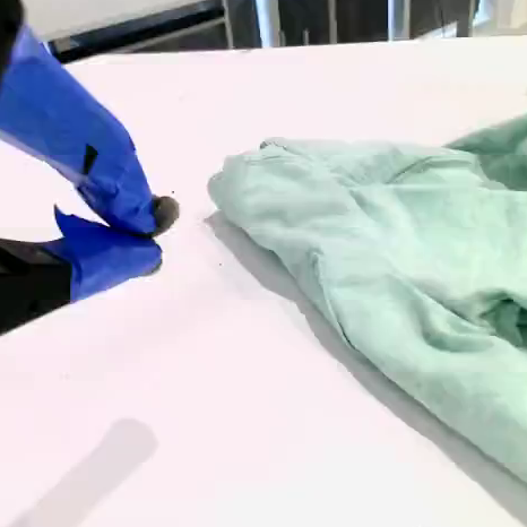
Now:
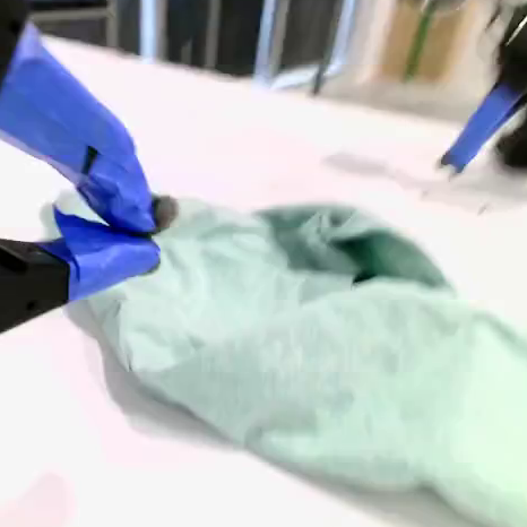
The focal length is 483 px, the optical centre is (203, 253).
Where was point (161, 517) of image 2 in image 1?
out of view
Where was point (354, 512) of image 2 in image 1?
out of view
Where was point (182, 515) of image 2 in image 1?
out of view
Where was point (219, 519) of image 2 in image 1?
out of view
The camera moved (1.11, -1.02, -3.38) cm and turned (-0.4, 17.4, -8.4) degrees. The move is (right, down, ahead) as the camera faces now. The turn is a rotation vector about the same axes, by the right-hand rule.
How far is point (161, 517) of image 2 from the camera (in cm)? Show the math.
Match in image 1: out of view, so can't triangulate
Depth ≈ 13.1 cm
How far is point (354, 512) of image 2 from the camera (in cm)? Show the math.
Match in image 1: out of view, so can't triangulate
Depth ≈ 13.6 cm
